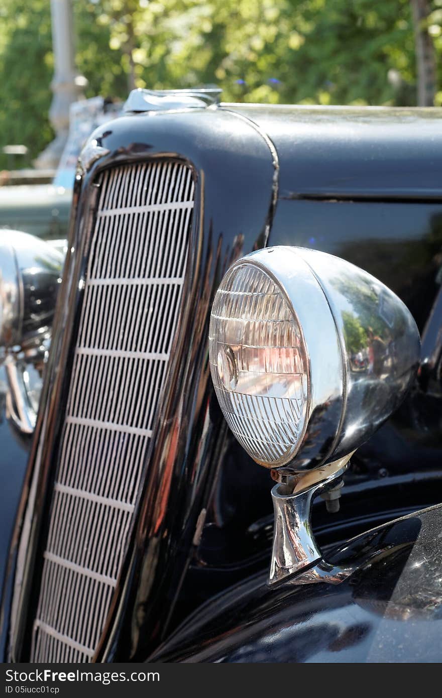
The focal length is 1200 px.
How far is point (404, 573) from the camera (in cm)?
120.2
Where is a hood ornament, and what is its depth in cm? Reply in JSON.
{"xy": [172, 99], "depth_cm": 166.1}
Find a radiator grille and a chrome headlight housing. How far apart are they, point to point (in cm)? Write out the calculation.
Radiator grille: pixel (112, 397), depth ≈ 157.3 cm
Chrome headlight housing: pixel (308, 356), depth ≈ 118.0 cm
Difference across the image ≈ 23.6 cm
Depth difference = 157.3 − 118.0 = 39.3 cm
Straight-line distance = √(difference across the image² + depth difference²) = √(23.6² + 39.3²) = 45.8 cm
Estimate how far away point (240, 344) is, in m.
1.231
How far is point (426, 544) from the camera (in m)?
1.236
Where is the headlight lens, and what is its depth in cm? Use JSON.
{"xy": [258, 364], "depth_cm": 122.0}
